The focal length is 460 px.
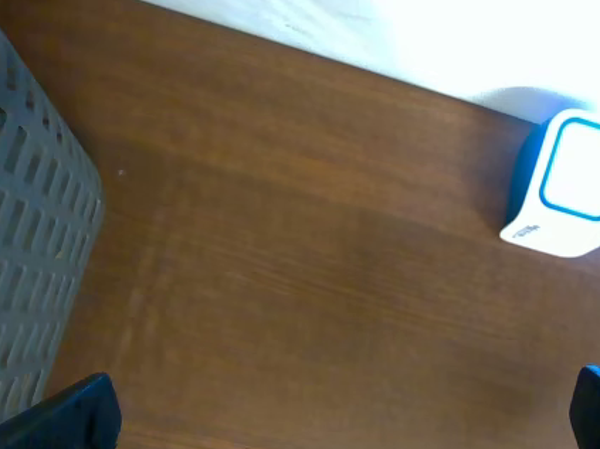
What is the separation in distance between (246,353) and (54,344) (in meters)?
0.161

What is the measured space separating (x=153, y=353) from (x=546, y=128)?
419 mm

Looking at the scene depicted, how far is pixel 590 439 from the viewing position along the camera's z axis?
0.082 meters

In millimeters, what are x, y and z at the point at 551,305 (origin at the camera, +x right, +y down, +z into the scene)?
(261, 84, 451)

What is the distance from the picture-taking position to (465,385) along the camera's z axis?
430 mm

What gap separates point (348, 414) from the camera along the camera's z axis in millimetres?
422

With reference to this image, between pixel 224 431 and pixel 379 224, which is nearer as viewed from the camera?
pixel 224 431

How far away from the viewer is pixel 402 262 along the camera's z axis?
1.497ft

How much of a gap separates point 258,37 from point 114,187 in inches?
8.58

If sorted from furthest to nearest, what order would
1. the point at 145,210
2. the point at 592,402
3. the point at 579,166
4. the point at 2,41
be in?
the point at 145,210 → the point at 579,166 → the point at 2,41 → the point at 592,402

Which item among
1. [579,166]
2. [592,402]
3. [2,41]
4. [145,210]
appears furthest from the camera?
[145,210]

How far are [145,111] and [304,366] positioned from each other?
29.7 cm

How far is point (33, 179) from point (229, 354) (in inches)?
8.63

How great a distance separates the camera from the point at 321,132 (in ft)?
1.591

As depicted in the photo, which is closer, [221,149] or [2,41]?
[2,41]

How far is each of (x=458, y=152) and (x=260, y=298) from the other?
10.25 inches

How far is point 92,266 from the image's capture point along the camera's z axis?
1.460ft

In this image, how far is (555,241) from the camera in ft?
1.418

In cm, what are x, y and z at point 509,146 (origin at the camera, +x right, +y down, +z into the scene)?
(23.3, -8.7, 49.0)

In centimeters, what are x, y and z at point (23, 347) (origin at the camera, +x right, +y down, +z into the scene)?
(-19.7, 8.9, 34.9)

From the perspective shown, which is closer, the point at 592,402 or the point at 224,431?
the point at 592,402

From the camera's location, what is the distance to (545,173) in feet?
1.319

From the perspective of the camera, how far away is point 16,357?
0.341 m
